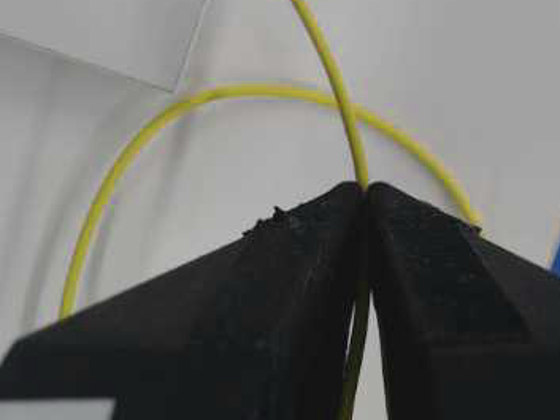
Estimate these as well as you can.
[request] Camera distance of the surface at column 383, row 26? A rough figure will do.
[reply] 8 inches
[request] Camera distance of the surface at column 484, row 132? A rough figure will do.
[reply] 9 inches
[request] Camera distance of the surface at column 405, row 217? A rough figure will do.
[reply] 5 inches
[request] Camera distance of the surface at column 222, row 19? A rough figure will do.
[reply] 8 inches
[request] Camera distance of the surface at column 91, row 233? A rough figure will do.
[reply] 8 inches
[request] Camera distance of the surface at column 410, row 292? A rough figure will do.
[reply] 4 inches
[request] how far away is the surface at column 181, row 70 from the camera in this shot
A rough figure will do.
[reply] 7 inches
